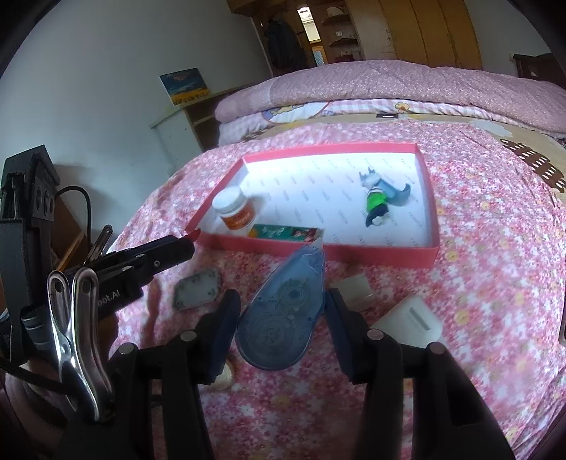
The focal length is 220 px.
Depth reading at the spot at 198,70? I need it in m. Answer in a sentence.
The distance between the lens and the spot at 198,70 is 1.546 meters.
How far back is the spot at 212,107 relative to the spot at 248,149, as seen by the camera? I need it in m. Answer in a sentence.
From the viewpoint, the spot at 212,107 is farther than the spot at 248,149 by approximately 0.859 meters.
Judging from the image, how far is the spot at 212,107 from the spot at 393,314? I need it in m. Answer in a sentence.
The segment joining the spot at 212,107 and the spot at 393,314 has a length of 1.718 meters.
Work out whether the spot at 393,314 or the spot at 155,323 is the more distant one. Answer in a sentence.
Comparing the spot at 155,323 and the spot at 393,314, the more distant object is the spot at 155,323.
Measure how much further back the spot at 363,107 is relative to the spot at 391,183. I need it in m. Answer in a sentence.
How much farther the spot at 363,107 is than the spot at 391,183 from the camera: 0.380 meters.
